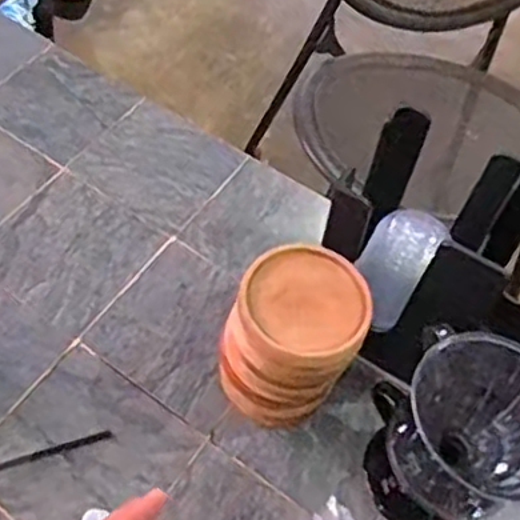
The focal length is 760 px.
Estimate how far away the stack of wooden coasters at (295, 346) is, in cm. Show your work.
Endpoints: (290, 243), (290, 426)
True size ≈ 14.9 cm
Apparent size = 426 − 243 = 183 px
Depth = focal length × true size / apparent size = 760 × 14.9 / 183 = 61.9 cm
